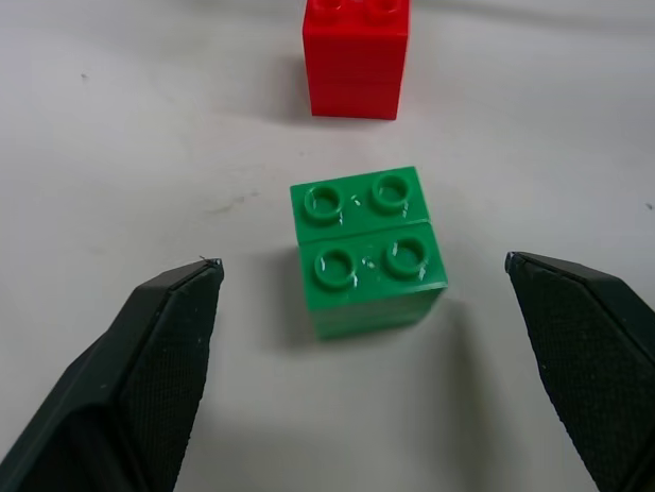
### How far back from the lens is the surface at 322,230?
Approximately 4.2in

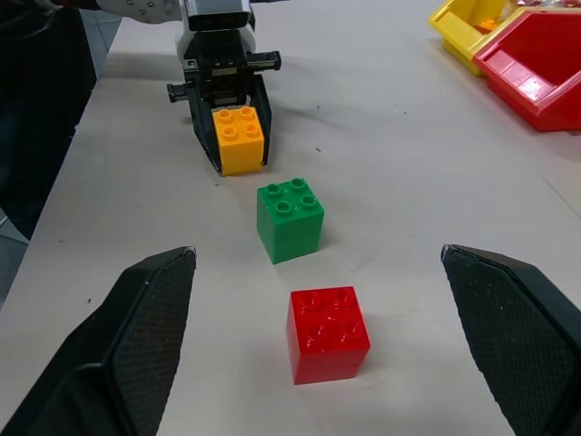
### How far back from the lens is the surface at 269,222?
Approximately 8.1in

